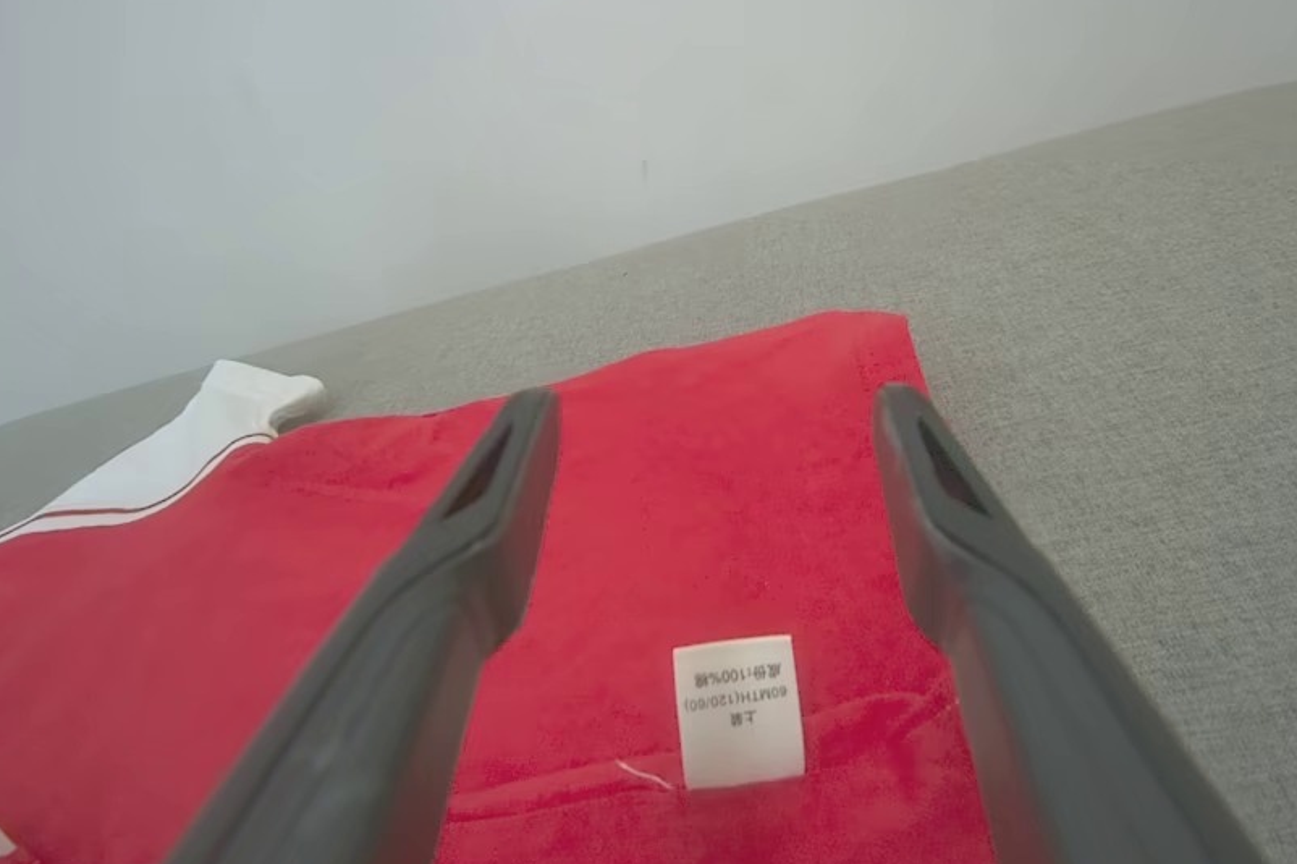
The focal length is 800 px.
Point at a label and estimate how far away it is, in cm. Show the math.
Position in the image: (736, 707)
Endpoints: (730, 641), (747, 783)
Size in pixels = sqrt((747 - 730)^2 + (783 - 641)^2) = 143 px
Actual size ≈ 2.8 cm
Distance = focal length * actual size / size in pixels = 800 * 2.8 / 143 = 15.7 cm
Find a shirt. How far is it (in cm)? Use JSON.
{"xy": [735, 491], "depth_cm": 23.1}
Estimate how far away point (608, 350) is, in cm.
32.8
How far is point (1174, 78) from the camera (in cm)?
51.9
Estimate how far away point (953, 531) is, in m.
0.081
